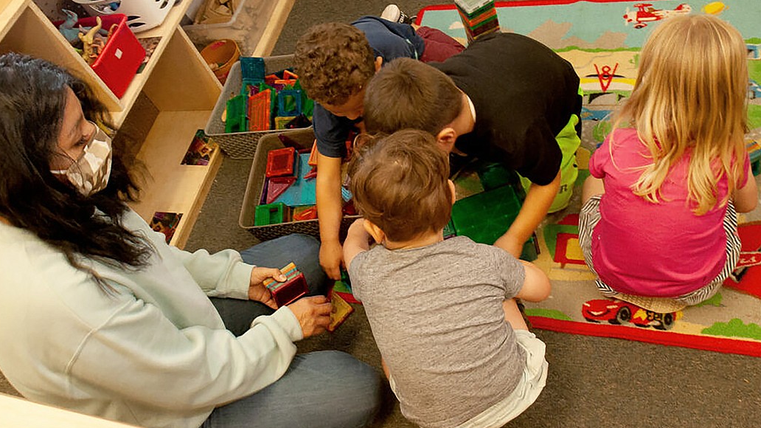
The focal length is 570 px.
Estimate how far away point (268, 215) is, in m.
1.819
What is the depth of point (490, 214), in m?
1.579
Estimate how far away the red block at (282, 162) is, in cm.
191.9
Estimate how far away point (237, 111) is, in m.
2.091
